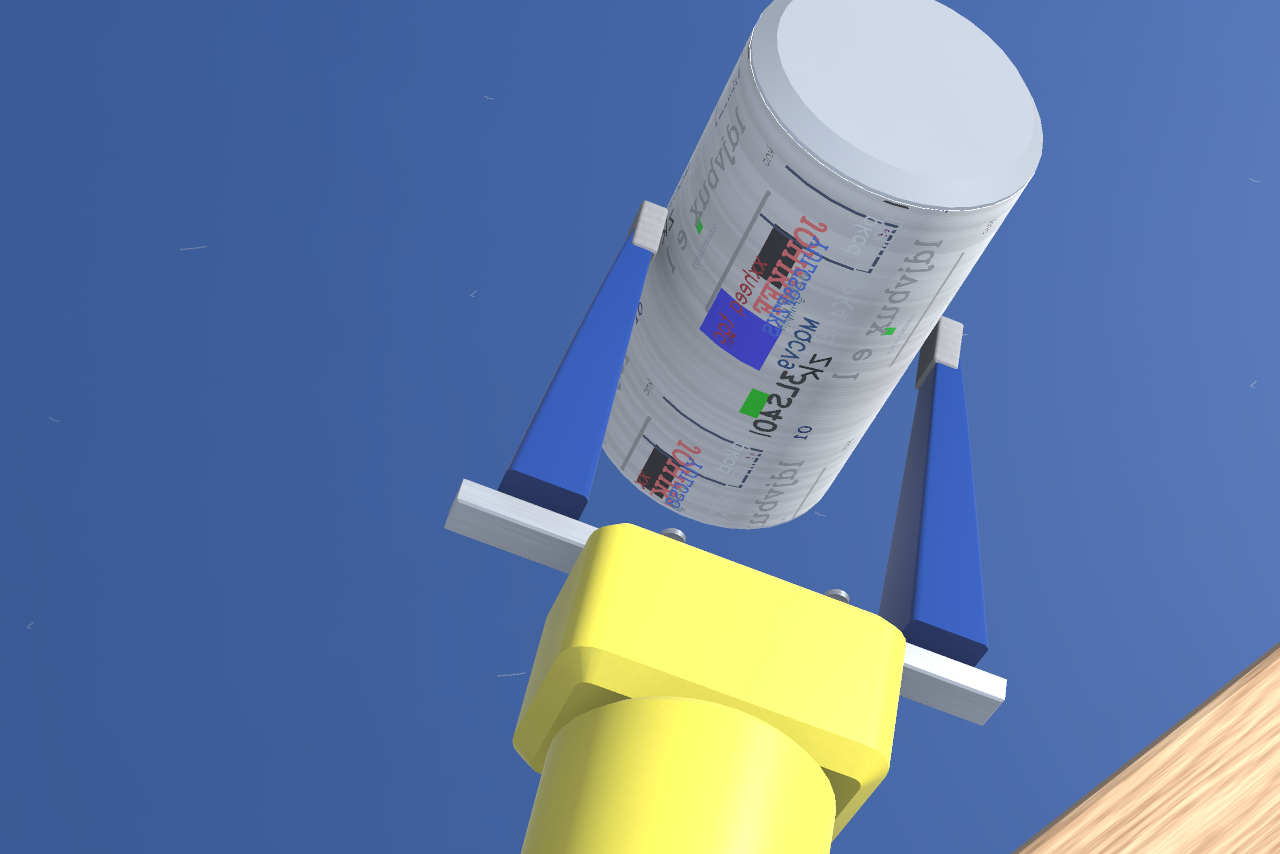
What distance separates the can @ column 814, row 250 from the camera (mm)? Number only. 456
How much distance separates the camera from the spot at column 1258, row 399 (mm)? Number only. 1381
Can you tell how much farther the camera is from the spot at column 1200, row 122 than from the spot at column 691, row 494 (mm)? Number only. 902
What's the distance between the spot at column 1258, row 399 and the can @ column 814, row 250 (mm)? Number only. 989
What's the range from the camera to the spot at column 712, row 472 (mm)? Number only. 511
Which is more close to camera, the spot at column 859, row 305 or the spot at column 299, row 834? spot at column 859, row 305
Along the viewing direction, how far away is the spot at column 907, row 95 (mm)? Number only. 456
